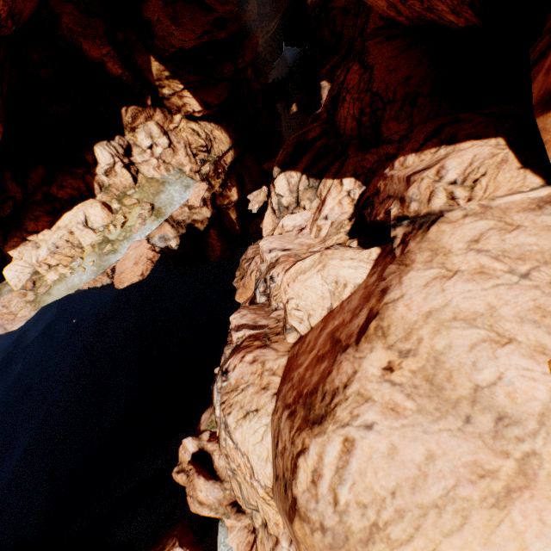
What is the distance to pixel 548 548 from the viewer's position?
3.11 meters

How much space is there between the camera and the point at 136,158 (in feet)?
93.6

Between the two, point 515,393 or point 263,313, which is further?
point 263,313

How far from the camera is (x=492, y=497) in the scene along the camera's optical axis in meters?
3.29

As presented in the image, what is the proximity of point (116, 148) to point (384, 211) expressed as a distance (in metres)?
28.6

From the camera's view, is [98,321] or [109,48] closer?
[98,321]

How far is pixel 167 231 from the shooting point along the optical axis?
25391 mm

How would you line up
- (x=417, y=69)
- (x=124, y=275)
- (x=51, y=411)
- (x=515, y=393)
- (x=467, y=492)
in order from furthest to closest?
(x=124, y=275), (x=51, y=411), (x=417, y=69), (x=515, y=393), (x=467, y=492)

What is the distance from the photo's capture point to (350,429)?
12.9 ft

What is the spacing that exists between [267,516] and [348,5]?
52933mm

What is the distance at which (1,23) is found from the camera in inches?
787

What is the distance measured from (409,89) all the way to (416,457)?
40.9ft

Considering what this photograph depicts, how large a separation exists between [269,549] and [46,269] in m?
27.9

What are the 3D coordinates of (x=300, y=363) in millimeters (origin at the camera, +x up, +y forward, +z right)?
(-2019, 6305, 581)

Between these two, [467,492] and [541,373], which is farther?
[541,373]

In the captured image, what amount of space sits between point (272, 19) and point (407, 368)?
41.7m

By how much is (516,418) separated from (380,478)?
6.18 feet

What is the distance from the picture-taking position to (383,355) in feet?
14.2

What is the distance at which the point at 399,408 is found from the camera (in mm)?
3900

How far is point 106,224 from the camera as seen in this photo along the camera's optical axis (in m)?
26.4

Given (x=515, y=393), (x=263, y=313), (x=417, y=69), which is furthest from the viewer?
(x=417, y=69)

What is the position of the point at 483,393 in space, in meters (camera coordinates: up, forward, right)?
(-1.59, 3.73, 2.81)

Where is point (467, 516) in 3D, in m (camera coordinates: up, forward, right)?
(-2.88, 3.30, 2.29)
